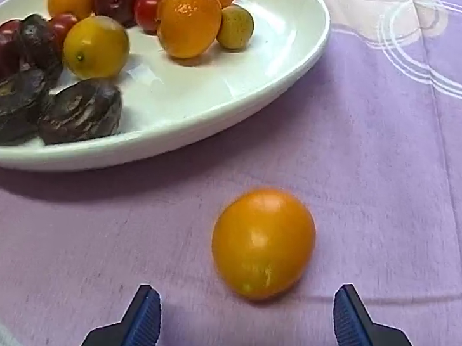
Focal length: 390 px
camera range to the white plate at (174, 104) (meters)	0.193
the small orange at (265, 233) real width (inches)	1.3
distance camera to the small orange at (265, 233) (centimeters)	12.2
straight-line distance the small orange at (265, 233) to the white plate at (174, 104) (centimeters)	10.1
